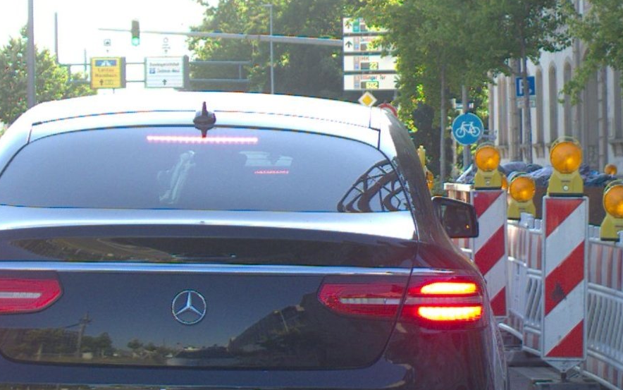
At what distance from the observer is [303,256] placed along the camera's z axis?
7.00m

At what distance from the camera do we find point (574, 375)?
1737cm

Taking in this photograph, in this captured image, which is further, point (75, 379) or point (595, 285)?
point (595, 285)

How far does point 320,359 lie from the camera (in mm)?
7043

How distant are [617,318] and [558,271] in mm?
2206

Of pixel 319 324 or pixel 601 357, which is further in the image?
pixel 601 357

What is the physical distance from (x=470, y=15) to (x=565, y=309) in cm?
2833

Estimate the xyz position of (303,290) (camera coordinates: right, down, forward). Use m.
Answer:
(-0.02, 0.28, 7.04)

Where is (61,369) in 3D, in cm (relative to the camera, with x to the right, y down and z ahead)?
(-73, 51, 707)

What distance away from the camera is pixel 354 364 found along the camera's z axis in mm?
7025

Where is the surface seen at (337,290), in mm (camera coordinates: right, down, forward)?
(77, 274, 6977)

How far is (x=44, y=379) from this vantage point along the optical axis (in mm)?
7071

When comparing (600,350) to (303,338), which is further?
(600,350)

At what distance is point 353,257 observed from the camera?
709 centimetres

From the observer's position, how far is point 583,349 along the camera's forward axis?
50.5ft

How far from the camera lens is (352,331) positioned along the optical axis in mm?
6977

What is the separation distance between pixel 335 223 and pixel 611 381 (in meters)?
8.57

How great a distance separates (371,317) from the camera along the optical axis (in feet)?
23.2

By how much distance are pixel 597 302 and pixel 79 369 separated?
8.66 m

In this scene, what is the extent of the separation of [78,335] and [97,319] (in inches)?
4.3

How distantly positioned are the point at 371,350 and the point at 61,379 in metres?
0.91
